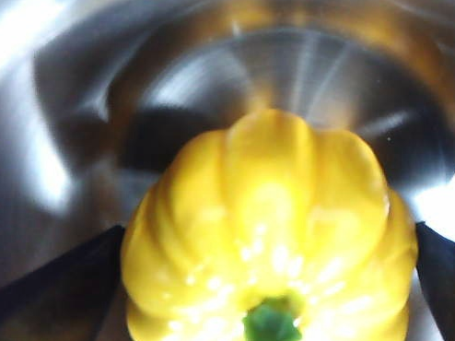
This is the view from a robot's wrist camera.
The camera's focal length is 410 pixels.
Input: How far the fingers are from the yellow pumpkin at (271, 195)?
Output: 40 millimetres.
